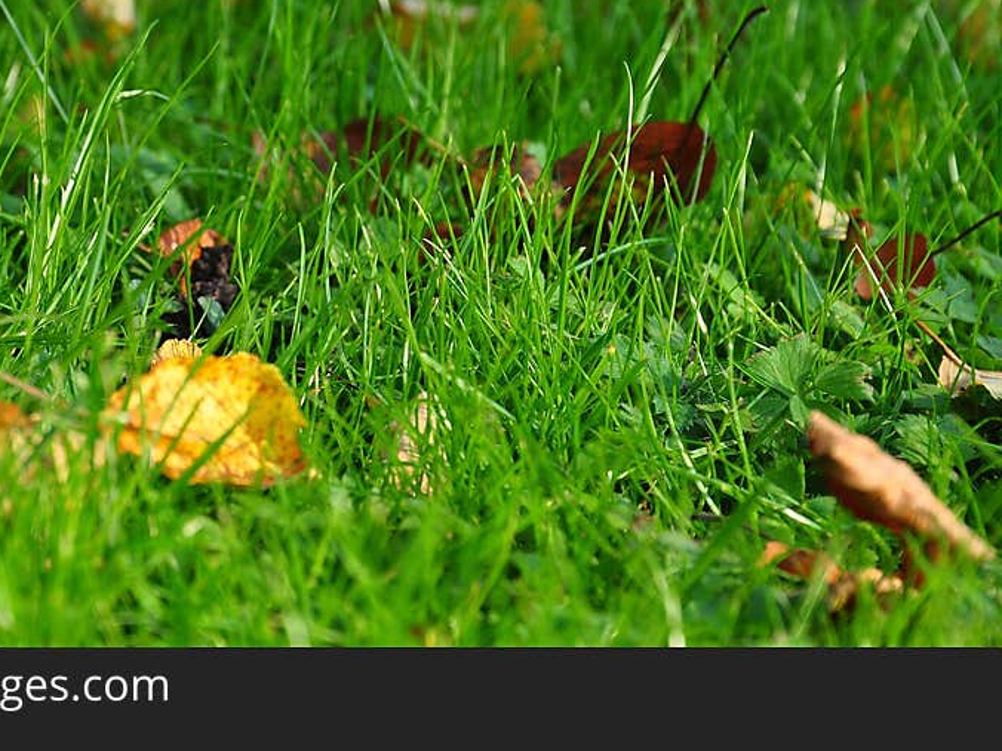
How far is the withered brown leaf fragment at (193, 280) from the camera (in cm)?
144.9
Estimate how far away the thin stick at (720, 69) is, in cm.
147.8
